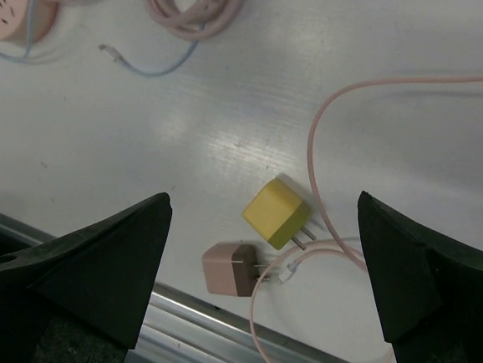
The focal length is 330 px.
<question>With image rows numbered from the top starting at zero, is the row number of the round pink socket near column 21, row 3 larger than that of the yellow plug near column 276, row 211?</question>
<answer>no</answer>
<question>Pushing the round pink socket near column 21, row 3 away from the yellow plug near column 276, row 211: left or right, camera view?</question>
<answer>left</answer>
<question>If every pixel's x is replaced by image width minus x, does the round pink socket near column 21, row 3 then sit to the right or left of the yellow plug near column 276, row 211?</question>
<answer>right</answer>
